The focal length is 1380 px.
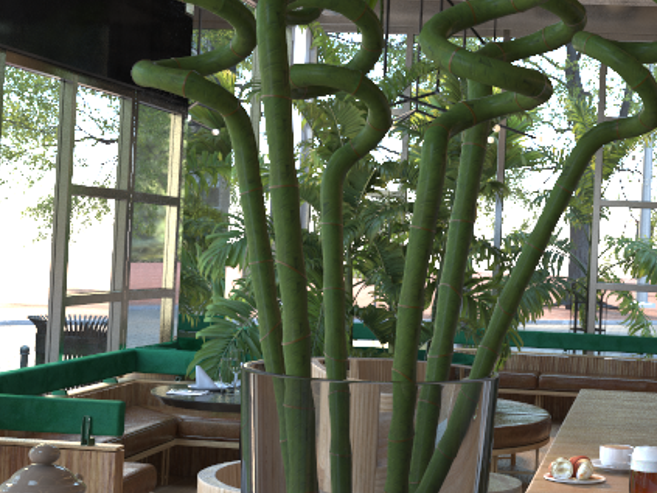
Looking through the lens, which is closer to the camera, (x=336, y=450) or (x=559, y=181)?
(x=336, y=450)

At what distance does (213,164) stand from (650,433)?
244 inches

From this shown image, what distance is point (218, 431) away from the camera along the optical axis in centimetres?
911

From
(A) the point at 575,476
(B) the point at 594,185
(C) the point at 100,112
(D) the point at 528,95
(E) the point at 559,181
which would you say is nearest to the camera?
(D) the point at 528,95

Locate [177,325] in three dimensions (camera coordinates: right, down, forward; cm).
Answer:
(-102, 55, 982)

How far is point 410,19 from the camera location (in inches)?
538

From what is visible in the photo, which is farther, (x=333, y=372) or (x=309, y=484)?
(x=333, y=372)

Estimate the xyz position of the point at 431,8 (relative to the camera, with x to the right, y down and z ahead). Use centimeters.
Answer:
(101, -235, 1361)

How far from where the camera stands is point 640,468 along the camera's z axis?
2.68 m

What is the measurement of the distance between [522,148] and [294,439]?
1267cm

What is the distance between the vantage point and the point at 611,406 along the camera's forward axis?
17.6 ft

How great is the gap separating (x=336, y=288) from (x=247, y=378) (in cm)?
15

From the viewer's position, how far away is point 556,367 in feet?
43.4

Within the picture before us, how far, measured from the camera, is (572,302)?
13.4 m

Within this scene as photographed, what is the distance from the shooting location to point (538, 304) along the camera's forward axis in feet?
44.1

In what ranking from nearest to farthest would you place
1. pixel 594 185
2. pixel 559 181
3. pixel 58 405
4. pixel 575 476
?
pixel 559 181 → pixel 575 476 → pixel 58 405 → pixel 594 185

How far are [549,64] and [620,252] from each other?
1.99 meters

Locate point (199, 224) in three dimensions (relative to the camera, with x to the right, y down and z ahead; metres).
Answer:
(-0.91, -0.16, 10.15)

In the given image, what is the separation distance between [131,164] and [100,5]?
1297mm

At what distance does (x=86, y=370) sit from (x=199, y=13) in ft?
8.75

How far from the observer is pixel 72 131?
8.91 m

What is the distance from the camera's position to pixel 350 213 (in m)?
10.1

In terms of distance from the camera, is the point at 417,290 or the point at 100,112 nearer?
the point at 417,290
